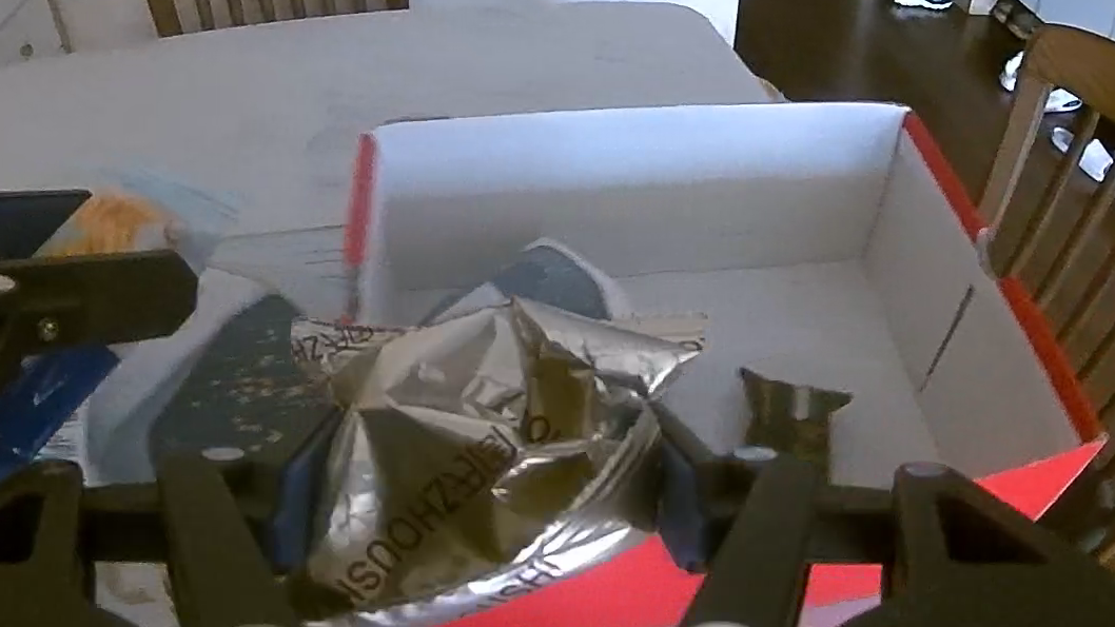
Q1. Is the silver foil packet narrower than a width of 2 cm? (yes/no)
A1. No

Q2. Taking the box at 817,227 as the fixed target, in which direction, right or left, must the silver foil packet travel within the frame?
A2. Right

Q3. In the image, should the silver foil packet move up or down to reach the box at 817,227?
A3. Up

